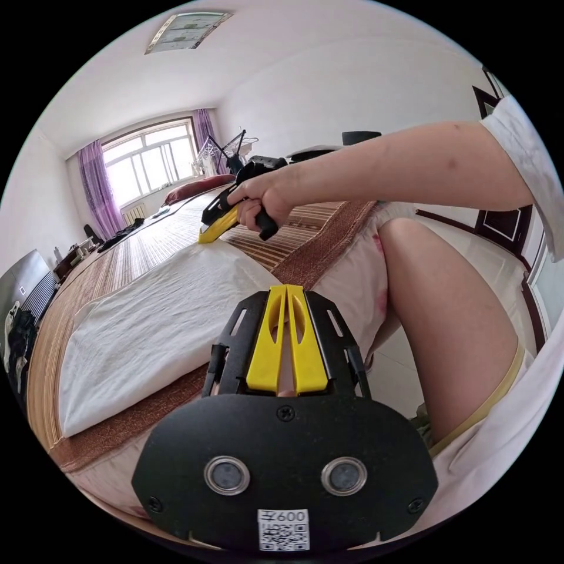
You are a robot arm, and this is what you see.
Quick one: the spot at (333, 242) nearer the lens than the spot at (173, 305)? no
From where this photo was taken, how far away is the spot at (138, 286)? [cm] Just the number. 30.8
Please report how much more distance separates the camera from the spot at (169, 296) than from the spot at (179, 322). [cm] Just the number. 4.8
